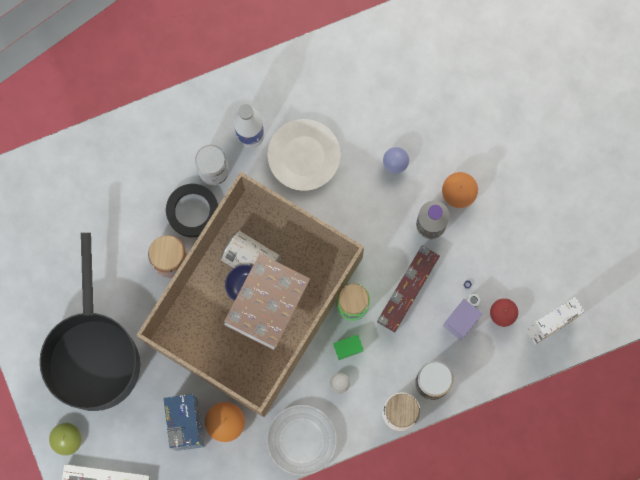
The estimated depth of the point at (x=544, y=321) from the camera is 3.69 meters.
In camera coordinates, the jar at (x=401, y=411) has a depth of 3.73 meters.
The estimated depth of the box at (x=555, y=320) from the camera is 3.69 meters.
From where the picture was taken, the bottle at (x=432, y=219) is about 3.76 meters away.
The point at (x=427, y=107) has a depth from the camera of 3.94 meters.
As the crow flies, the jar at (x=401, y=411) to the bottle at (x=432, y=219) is 0.40 meters.
